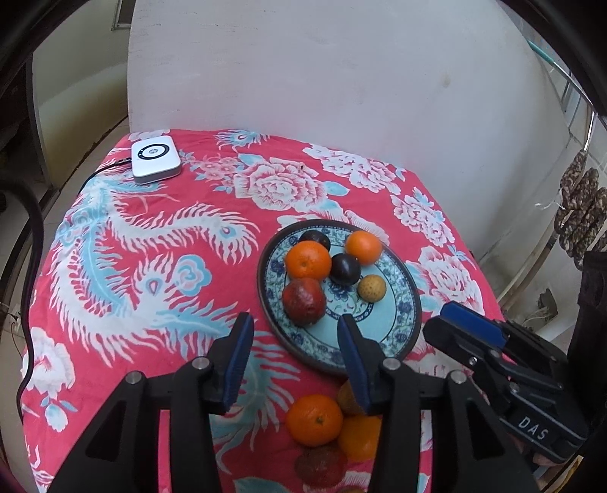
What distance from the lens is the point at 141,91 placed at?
8.61 inches

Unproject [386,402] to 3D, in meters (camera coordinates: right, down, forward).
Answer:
(0.031, 0.047, 0.062)

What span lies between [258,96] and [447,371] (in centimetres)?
41.7

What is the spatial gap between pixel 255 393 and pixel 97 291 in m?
0.14

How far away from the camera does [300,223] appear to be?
0.21 m

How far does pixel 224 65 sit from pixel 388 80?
253mm

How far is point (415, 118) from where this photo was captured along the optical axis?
12.92 inches

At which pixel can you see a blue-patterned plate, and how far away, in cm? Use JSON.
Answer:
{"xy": [395, 334], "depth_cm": 17.4}

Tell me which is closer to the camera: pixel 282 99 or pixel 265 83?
pixel 265 83

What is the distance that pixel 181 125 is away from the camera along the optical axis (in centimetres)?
28.6

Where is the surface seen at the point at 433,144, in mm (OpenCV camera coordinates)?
(292, -239, 376)

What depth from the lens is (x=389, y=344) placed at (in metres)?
0.17

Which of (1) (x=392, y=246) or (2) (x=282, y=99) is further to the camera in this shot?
(2) (x=282, y=99)

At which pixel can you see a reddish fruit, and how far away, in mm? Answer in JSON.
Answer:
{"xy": [304, 300], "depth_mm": 145}

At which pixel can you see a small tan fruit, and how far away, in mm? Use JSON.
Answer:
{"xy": [372, 288], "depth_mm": 177}

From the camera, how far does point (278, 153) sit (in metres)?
0.31

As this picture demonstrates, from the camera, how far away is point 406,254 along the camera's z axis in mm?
251

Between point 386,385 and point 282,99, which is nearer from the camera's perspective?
point 386,385

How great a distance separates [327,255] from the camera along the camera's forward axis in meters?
0.17

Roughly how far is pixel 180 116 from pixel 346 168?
0.907 ft
